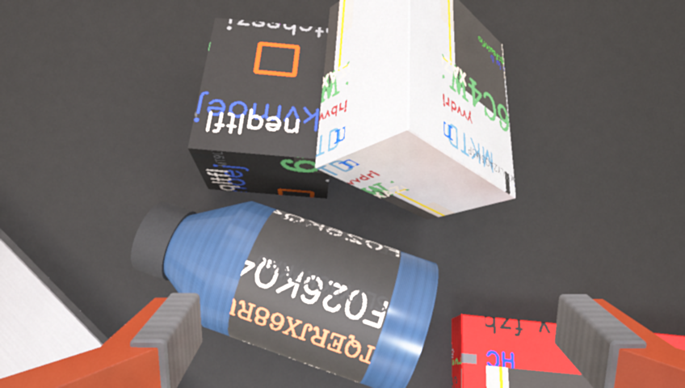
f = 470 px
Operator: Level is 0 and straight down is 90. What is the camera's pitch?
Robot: 67 deg
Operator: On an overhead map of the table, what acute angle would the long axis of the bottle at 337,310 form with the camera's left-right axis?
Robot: 18 deg
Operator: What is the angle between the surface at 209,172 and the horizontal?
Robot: 90 deg
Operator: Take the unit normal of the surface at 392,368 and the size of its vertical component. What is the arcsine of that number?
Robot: 44 deg
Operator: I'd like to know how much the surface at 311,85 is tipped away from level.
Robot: 0 deg
